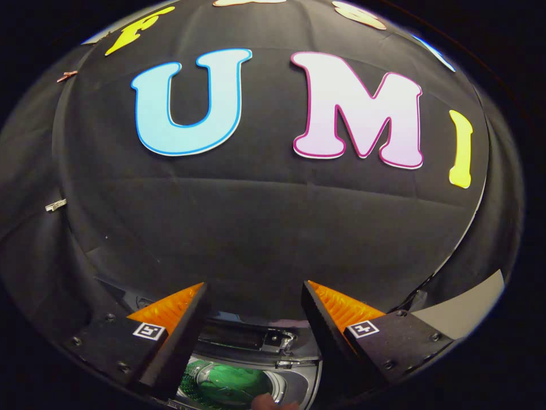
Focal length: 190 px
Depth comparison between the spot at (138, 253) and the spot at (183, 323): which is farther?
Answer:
the spot at (138, 253)
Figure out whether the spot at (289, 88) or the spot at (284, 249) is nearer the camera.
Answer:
the spot at (289, 88)
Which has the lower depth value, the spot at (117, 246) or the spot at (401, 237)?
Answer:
the spot at (401, 237)
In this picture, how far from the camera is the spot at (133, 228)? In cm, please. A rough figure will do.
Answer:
49 centimeters
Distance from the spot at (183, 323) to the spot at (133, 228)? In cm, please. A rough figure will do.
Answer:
58 centimeters
